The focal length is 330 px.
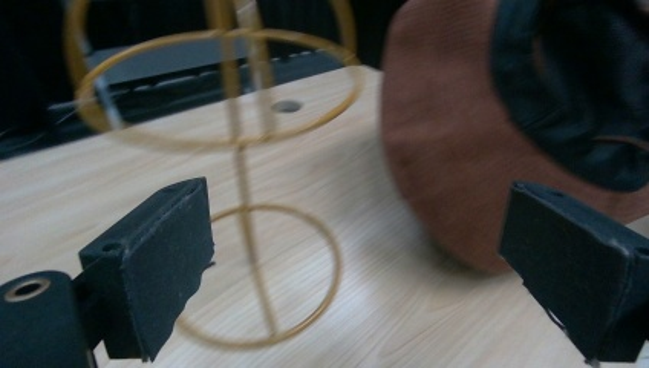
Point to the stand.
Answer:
(245,190)

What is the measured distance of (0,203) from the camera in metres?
0.367

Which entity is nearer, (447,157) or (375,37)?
(447,157)

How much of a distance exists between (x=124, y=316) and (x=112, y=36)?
2.035 metres

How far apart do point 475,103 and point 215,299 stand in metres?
0.258

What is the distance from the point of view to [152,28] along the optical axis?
178.2cm

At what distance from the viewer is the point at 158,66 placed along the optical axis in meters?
1.590

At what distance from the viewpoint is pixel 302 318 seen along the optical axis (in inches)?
10.68

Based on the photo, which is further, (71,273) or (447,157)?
(71,273)

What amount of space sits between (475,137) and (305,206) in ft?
0.652

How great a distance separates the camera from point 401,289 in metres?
0.295

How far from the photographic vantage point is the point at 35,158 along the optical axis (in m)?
0.435

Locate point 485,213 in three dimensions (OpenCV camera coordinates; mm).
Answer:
(125, 23, 256)

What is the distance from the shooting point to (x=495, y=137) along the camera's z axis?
0.235 metres

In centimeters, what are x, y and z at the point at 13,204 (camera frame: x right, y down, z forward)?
(-34.6, 2.2, 36.6)

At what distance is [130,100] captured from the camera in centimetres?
189.3

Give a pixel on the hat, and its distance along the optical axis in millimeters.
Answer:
[444,154], 252 millimeters

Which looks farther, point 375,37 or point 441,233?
point 375,37

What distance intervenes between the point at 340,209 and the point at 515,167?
0.186 meters
